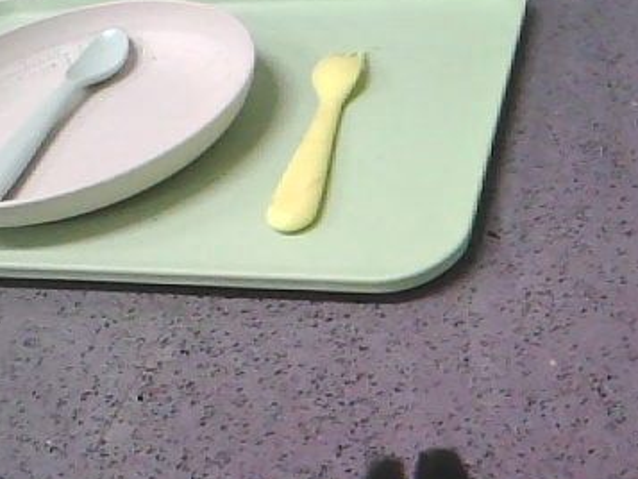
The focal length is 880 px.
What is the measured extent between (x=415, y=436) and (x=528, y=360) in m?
0.050

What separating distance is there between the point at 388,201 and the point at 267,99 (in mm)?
123

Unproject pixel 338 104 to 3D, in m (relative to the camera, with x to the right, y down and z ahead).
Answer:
(0.010, -0.069, 0.457)

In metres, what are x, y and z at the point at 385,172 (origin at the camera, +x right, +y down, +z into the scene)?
(0.031, -0.031, 0.408)

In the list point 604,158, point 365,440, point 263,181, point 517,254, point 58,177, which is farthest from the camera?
point 58,177

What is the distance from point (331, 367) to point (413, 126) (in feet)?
0.515

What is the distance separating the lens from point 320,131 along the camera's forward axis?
0.439 m

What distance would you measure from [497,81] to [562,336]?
0.557 feet

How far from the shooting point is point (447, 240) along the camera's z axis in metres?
0.357

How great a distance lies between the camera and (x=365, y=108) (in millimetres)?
455

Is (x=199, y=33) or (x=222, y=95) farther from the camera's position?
(x=199, y=33)

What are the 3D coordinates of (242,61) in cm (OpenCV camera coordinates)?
(-4.0, -9.4, 48.0)

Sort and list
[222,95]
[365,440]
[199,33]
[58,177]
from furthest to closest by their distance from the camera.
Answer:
1. [199,33]
2. [222,95]
3. [58,177]
4. [365,440]

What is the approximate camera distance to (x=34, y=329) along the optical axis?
37.6 cm

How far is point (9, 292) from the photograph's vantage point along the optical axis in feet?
1.309

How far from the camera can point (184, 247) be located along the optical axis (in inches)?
15.55

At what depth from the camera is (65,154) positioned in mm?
466

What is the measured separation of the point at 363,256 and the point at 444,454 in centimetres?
25.6

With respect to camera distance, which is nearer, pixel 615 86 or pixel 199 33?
pixel 615 86

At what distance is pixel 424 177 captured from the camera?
39.8 centimetres

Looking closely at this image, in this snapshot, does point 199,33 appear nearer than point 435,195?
No

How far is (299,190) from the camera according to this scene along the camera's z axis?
0.400 m

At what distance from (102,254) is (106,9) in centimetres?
20.9
